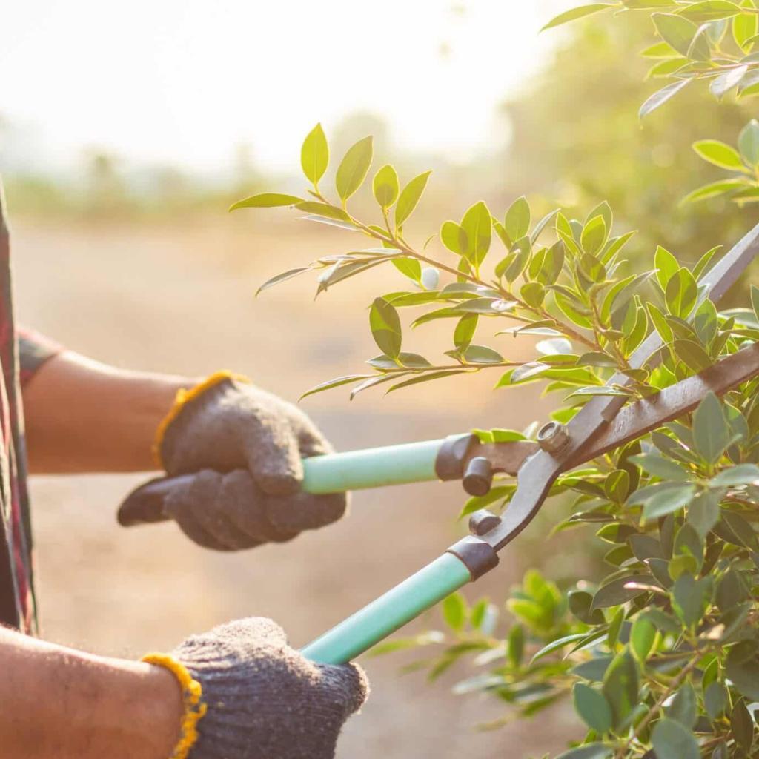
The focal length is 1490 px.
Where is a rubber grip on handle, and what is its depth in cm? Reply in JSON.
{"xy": [313, 479], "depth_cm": 91.9}
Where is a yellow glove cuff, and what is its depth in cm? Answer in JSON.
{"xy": [182, 402], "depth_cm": 101.0}
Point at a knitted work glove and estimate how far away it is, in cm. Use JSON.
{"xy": [242, 467], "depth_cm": 98.0}
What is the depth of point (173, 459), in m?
1.00
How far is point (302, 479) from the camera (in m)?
0.92
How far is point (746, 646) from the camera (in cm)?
65.7
